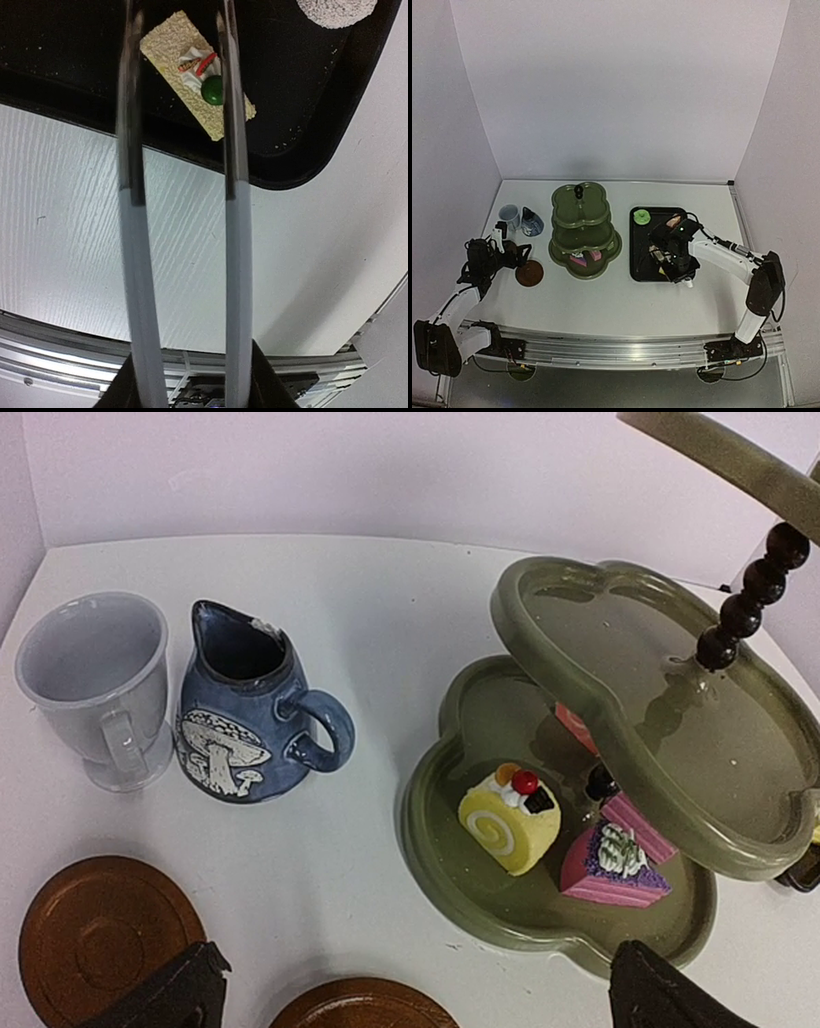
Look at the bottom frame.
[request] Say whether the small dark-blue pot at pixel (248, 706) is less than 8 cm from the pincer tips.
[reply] No
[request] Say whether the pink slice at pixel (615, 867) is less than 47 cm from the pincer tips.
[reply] Yes
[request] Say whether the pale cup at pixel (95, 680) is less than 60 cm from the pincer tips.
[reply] Yes
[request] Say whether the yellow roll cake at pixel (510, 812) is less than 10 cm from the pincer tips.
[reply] No
